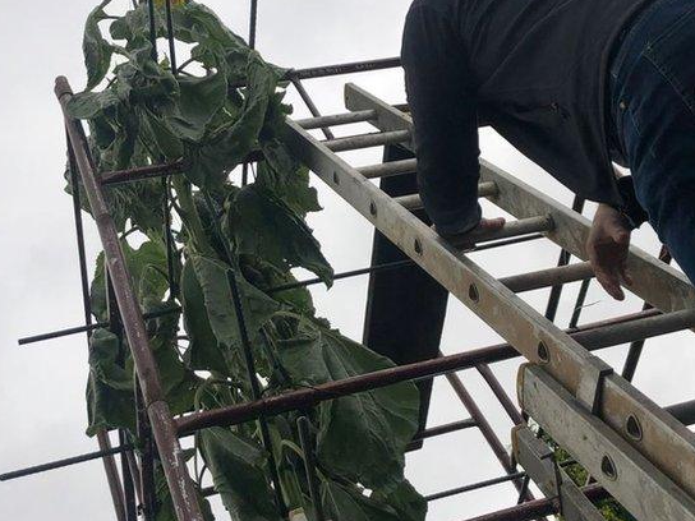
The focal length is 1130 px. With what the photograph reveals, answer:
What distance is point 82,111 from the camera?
357 cm

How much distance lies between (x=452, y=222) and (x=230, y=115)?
1.46 metres

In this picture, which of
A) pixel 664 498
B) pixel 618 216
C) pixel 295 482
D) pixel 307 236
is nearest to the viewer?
pixel 664 498

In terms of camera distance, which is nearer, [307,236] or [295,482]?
[295,482]

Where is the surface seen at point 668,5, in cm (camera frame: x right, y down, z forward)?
(50, -40, 177)

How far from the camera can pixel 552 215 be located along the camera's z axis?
304 centimetres

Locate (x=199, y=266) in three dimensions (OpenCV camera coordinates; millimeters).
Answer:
(-434, 17, 3321)

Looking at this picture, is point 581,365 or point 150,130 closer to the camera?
point 581,365

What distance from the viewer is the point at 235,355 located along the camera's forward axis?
3265mm

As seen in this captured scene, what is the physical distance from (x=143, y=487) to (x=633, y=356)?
1.50m

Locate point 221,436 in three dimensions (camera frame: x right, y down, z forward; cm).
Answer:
(-34, 47, 303)

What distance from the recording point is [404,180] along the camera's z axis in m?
4.06

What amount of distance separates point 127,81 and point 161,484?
1287mm

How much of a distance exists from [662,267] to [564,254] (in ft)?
3.14

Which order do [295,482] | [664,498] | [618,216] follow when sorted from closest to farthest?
[664,498] < [618,216] < [295,482]

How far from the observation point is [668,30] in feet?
5.67

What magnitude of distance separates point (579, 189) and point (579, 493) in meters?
0.57

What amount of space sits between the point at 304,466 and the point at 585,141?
1.39 m

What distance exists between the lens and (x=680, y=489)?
5.54ft

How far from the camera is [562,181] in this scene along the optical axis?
7.37 ft

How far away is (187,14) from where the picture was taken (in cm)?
389

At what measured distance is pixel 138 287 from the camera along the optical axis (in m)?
3.68

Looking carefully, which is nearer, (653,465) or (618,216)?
(653,465)
